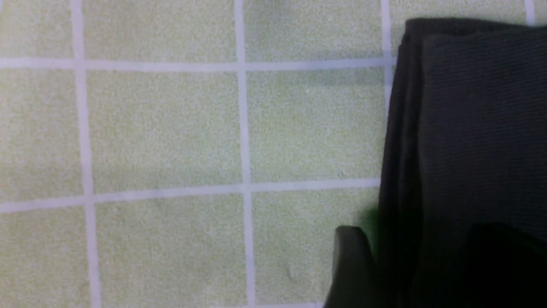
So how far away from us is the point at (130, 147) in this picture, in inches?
4.5 inches
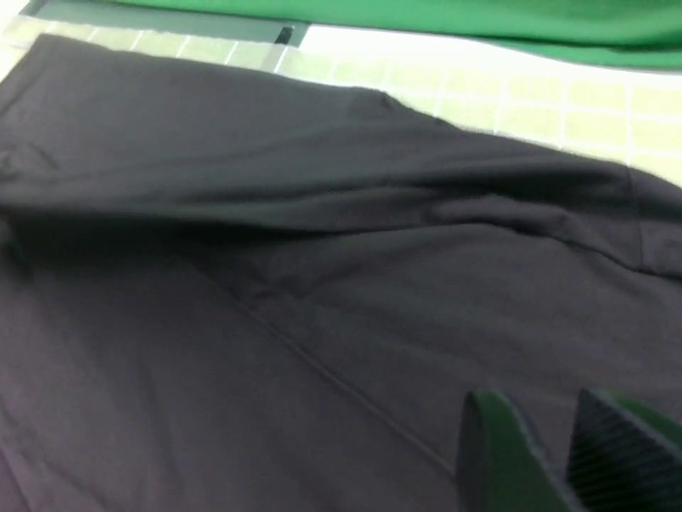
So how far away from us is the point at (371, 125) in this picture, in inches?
20.1 inches
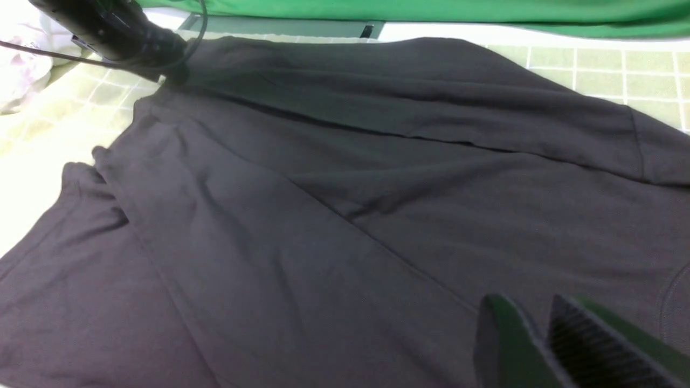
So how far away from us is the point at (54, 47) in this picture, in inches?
25.9 inches
